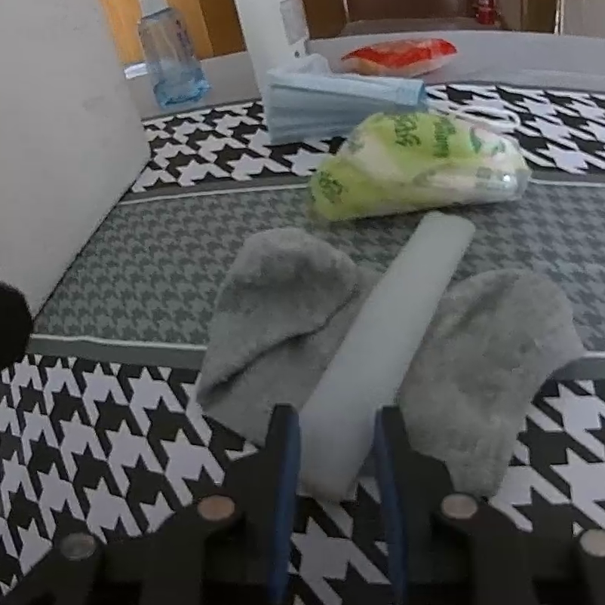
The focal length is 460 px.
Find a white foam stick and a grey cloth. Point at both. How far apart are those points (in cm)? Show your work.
White foam stick: at (366, 371), depth ≈ 12.8 cm
Grey cloth: at (500, 333), depth ≈ 13.8 cm
Offset across the image ≈ 4.4 cm
Depth offset = 13.8 − 12.8 = 1.0 cm
Total distance = √(offset across the image² + depth offset²) = √(4.4² + 1.0²) = 4.5 cm
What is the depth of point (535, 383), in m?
0.128
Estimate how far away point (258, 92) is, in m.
0.342
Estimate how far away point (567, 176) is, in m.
0.208
